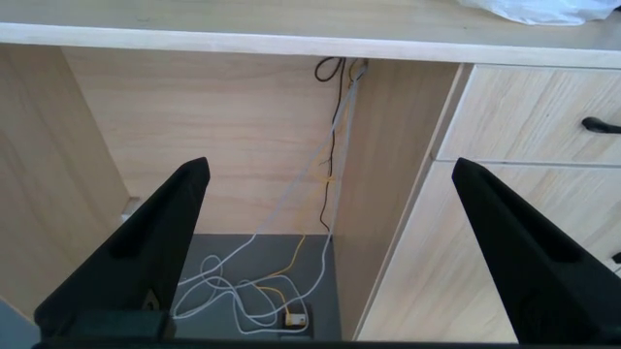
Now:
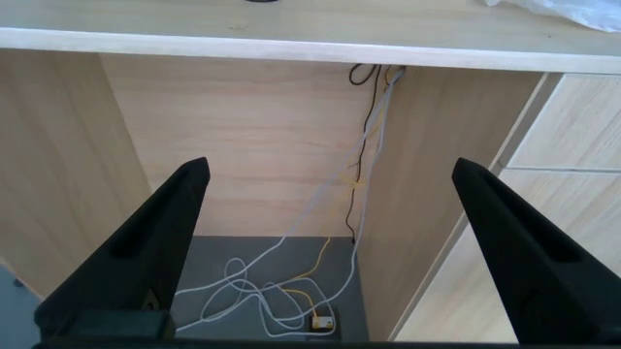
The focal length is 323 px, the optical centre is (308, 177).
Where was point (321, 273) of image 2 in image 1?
[296, 271]
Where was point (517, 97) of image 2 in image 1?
[442, 89]
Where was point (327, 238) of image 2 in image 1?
[302, 236]
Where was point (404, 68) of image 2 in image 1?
[366, 63]
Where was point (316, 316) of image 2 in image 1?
[289, 313]
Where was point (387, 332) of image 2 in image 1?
[353, 328]
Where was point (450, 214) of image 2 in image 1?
[397, 209]
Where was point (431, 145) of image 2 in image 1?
[384, 141]
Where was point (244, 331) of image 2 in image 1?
[216, 327]
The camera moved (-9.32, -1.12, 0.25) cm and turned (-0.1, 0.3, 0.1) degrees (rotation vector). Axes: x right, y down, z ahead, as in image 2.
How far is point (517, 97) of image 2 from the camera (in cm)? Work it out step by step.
Same point in image 1: (442, 89)
Lens distortion: small
With the camera's turn undone = (442, 89) rotated by (0.1, -0.3, -0.1) degrees = (440, 88)
Shift in x = 440 − 517 = -77 px
Pixels from centre = 440 − 308 = 132 px
Depth = (focal length × move right − pixels from centre × move ahead) ÷ shift = (323 × (-9.32) − 132 × 0.25) ÷ (-77) = (-3010.36 − 33) ÷ (-77) = -3043.36 ÷ (-77) = 39.5 cm
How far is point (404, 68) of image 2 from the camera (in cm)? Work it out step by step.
Same point in image 1: (366, 63)
Lens distortion: small
With the camera's turn undone = (366, 63) rotated by (0.1, -0.3, -0.1) degrees = (364, 62)
Shift in x = 364 − 404 = -40 px
Pixels from centre = 364 − 308 = 56 px
Depth = (focal length × move right − pixels from centre × move ahead) ÷ shift = (323 × (-9.32) − 56 × 0.25) ÷ (-40) = (-3010.36 − 14) ÷ (-40) = -3024.36 ÷ (-40) = 75.6 cm
